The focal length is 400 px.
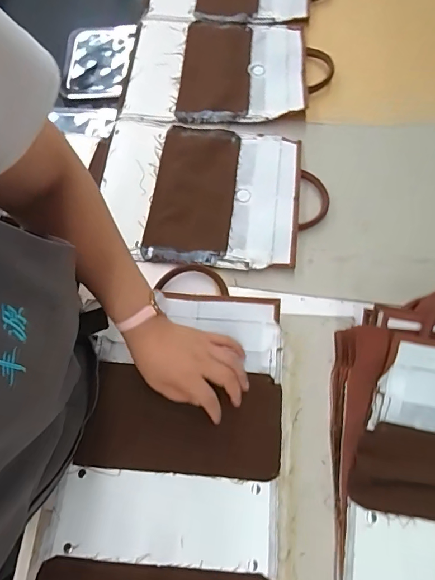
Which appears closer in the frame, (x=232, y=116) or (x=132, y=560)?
(x=132, y=560)

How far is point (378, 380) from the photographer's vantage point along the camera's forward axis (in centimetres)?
43.4

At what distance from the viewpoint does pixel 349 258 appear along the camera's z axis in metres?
0.57

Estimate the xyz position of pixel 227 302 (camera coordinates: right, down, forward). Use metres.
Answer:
(0.014, 0.016, 0.531)

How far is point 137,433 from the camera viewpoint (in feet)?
1.56

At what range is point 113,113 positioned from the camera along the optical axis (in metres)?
1.03

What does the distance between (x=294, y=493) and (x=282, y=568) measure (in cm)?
7.5

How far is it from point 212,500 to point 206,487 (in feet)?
0.05

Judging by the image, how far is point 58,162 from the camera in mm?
348

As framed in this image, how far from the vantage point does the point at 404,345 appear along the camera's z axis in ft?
1.39

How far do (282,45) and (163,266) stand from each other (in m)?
0.47

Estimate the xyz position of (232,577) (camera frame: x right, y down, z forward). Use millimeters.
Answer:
(16, 307, 428)

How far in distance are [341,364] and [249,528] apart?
215mm

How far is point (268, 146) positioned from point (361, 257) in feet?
0.76

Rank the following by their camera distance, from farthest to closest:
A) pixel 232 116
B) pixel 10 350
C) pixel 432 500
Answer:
pixel 232 116 → pixel 432 500 → pixel 10 350

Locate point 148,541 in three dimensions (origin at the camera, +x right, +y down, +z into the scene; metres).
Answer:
(-0.076, 0.276, 0.440)

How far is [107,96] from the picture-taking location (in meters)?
1.11

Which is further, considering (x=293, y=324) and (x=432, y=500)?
(x=293, y=324)

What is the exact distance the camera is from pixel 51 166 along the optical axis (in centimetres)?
34.6

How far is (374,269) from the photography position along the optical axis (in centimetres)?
56.6

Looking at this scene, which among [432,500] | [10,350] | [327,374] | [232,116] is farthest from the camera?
[232,116]

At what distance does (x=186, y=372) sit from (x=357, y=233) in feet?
1.08

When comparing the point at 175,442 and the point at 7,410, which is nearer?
the point at 7,410
